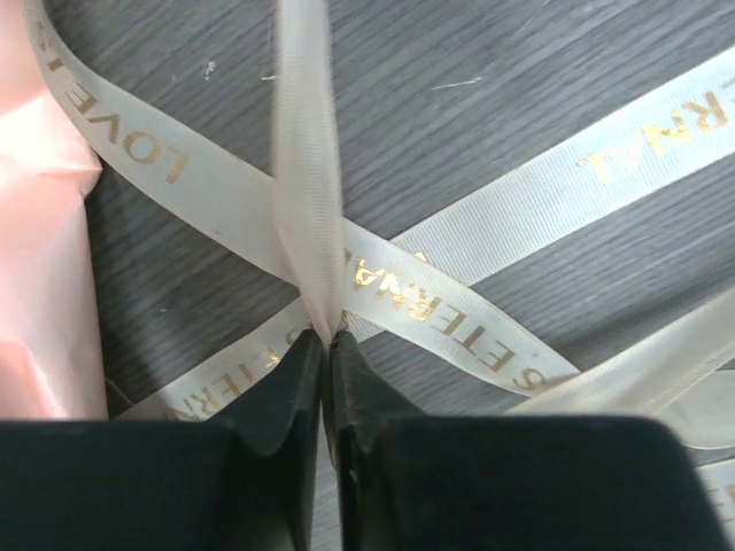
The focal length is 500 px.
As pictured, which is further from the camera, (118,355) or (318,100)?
(118,355)

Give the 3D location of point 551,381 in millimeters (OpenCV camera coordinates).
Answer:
(55, 32, 151)

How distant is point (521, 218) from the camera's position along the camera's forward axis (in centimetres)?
14.0

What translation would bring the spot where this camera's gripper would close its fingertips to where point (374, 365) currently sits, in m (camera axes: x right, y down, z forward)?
(0.015, 0.008, 0.004)

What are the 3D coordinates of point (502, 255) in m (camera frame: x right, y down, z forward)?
(0.038, -0.006, 0.143)

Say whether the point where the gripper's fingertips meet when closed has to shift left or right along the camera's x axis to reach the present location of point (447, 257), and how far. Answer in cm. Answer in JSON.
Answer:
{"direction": "right", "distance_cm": 3.6}

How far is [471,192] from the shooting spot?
138mm

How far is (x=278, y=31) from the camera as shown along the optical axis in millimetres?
127

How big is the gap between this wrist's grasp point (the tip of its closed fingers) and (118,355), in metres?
0.066

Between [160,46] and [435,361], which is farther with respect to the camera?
[435,361]

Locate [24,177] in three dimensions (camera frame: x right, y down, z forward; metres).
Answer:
(-0.093, -0.027, 0.128)

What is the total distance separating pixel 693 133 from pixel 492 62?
0.055 m

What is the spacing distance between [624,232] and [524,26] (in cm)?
6.1

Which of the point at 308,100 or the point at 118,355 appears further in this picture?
the point at 118,355

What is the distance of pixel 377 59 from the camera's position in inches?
5.08

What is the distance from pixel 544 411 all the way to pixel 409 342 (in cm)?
4.6

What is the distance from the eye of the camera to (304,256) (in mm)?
140

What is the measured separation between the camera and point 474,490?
0.103 feet

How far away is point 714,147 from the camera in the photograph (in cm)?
13.4

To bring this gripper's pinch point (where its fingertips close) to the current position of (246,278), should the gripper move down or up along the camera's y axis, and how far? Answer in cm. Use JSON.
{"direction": "up", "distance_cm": 1.9}

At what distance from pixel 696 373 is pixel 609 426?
140 mm

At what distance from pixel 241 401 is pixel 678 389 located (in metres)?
0.130

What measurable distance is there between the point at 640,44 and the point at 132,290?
0.504 feet

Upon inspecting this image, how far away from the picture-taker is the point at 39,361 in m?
0.122

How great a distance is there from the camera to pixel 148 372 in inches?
6.05
